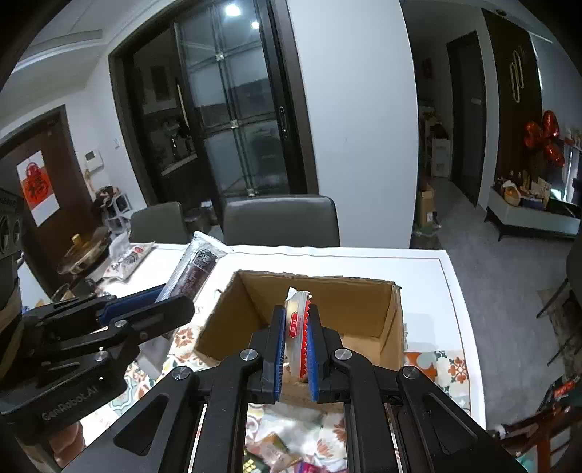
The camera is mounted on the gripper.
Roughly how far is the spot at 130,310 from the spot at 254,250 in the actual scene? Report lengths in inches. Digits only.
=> 20.9
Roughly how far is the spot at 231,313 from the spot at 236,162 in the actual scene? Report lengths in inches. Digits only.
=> 53.8
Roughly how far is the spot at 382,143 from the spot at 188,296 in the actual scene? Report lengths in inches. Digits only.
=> 48.1
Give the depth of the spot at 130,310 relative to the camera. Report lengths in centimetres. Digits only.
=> 11.2
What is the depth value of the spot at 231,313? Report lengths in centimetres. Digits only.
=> 31.2
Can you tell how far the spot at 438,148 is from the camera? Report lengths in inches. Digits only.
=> 97.6
